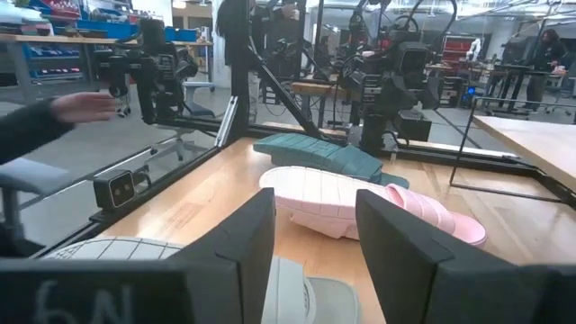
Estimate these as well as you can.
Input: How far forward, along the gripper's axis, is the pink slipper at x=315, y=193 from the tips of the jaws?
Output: 10.3 inches.
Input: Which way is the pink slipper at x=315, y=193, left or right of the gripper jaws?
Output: Right.
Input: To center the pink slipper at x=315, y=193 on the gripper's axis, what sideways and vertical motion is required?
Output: 1.1 inches right; 4.9 inches down.
